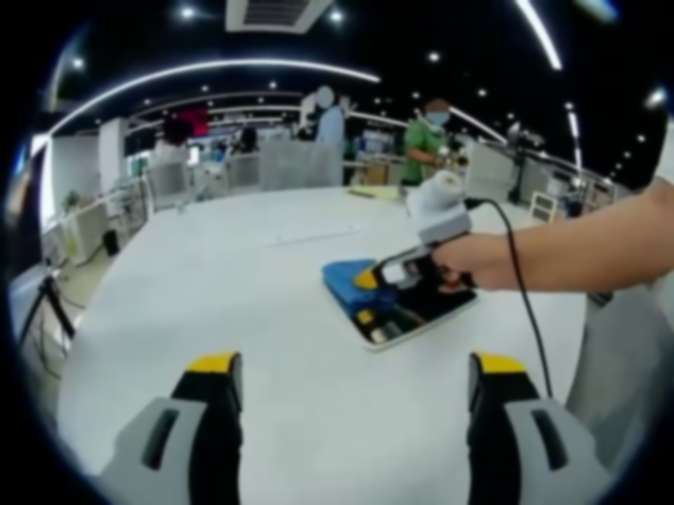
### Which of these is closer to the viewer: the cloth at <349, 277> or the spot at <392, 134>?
cloth at <349, 277>

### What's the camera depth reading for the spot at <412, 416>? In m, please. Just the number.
0.17

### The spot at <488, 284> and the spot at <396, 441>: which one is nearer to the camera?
spot at <396, 441>

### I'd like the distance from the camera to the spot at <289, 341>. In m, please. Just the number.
0.25

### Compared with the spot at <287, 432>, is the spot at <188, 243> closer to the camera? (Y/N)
N

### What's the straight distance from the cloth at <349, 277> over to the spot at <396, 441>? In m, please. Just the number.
0.24

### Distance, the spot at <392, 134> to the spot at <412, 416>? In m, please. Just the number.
6.41

